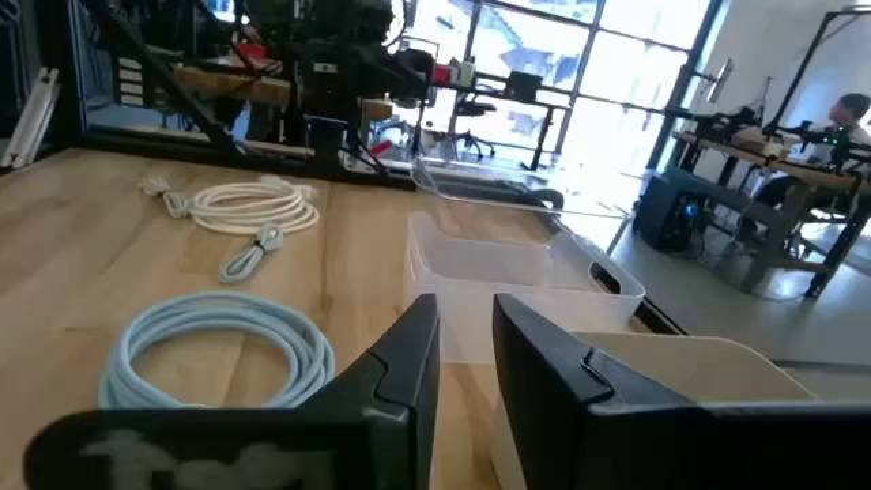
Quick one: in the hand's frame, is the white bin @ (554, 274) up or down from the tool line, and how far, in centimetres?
15.6 cm down.
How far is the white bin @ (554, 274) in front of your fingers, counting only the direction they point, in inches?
14.4 in.
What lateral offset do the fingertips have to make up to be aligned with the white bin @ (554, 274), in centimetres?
12.7 cm to the right.
